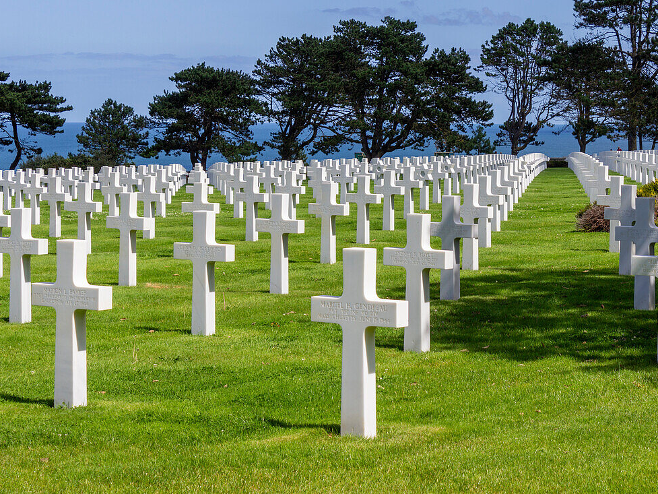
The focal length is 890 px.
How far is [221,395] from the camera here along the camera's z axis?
6623 millimetres

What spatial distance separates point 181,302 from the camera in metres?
10.7

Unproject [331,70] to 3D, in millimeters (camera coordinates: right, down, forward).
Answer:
(133, -11526, 57877)

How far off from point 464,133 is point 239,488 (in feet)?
209

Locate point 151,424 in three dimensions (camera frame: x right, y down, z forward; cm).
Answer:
(-118, 118, 591)

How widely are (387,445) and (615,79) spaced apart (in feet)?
205

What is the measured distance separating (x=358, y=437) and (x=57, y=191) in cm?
1405

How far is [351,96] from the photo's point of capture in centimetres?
6011

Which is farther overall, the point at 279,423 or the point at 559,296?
the point at 559,296

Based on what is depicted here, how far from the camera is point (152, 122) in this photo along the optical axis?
56.1 m

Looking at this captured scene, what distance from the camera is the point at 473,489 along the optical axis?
4.64 metres

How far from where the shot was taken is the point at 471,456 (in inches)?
201

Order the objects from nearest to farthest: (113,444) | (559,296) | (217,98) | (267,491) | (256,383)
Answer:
(267,491), (113,444), (256,383), (559,296), (217,98)

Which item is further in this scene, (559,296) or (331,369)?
(559,296)

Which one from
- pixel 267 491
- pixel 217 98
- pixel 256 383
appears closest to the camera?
pixel 267 491

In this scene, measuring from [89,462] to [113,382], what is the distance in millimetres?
1874

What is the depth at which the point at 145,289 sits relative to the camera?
455 inches

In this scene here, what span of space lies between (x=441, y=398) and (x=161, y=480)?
7.86 ft

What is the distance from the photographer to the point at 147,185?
2246 centimetres

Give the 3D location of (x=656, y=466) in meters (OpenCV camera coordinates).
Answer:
(1.80, 1.20, 4.85)

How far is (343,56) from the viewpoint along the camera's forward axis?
5909 centimetres

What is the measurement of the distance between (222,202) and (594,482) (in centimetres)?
2260

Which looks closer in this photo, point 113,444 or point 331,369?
point 113,444
